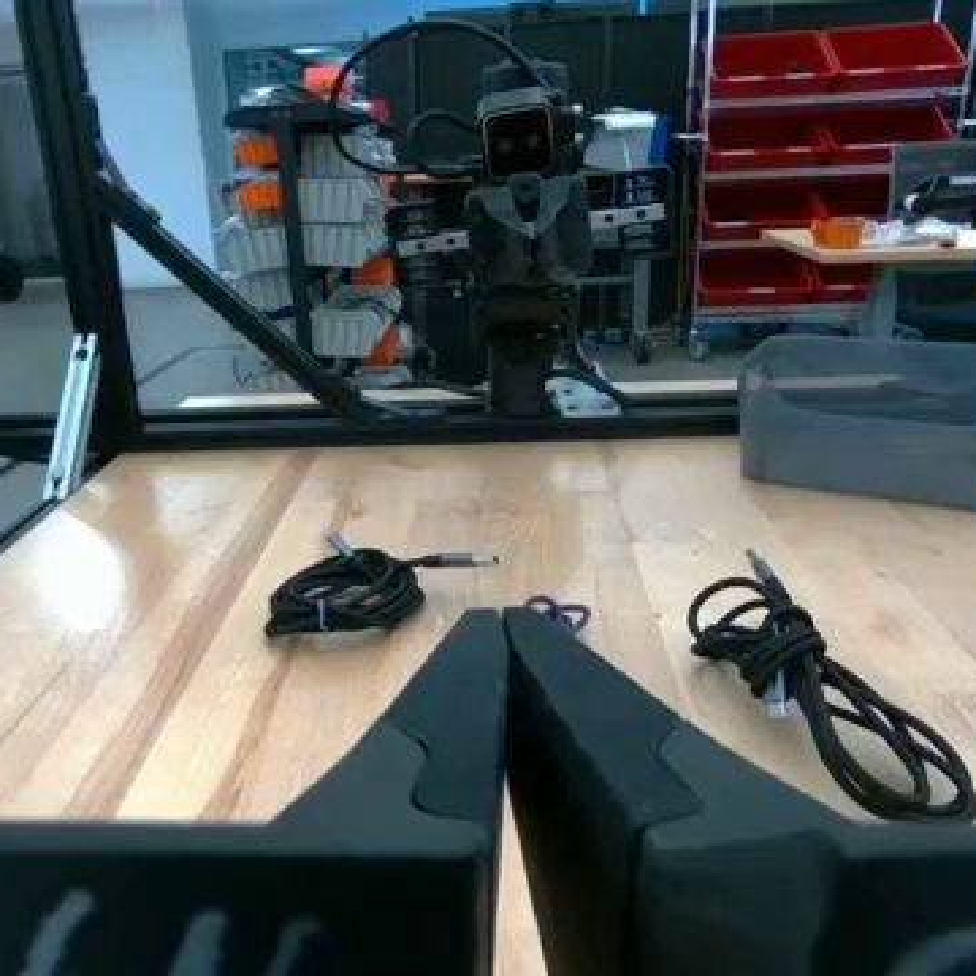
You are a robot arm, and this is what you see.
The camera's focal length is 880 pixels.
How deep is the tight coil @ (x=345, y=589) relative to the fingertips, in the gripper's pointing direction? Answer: 32.1cm
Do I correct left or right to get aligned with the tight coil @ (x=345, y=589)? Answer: left
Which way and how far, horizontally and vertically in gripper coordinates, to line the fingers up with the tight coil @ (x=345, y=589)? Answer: 4.6cm to the left and 15.6cm down
